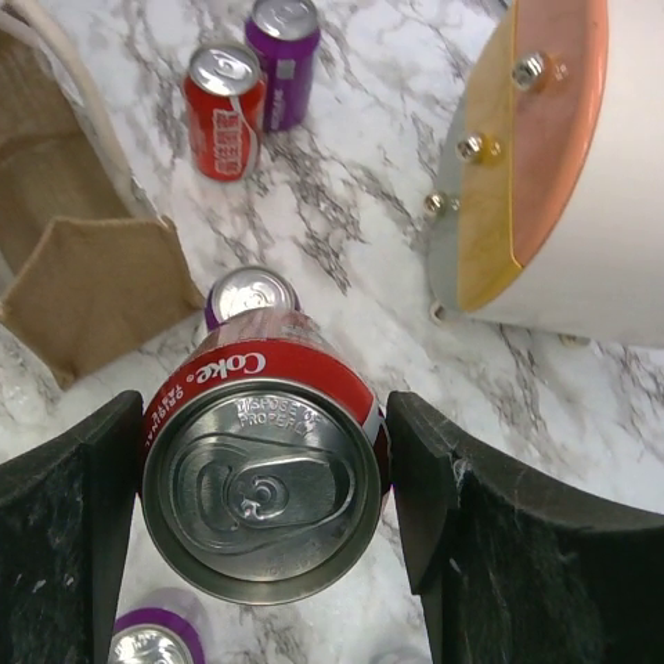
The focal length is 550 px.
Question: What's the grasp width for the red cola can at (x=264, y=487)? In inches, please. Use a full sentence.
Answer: The breadth of the red cola can at (x=264, y=487) is about 2.4 inches.

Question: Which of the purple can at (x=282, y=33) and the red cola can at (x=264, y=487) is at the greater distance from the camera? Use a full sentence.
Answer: Between the purple can at (x=282, y=33) and the red cola can at (x=264, y=487), the one lying at greater depth is the purple can.

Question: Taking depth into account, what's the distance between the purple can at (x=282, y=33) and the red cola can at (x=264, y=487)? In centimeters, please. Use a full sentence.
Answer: A string stretched from the purple can at (x=282, y=33) to the red cola can at (x=264, y=487) would measure 41.4 centimeters.

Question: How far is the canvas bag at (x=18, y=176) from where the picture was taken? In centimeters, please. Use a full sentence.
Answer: The canvas bag at (x=18, y=176) appears at a camera distance of 48.2 centimeters.

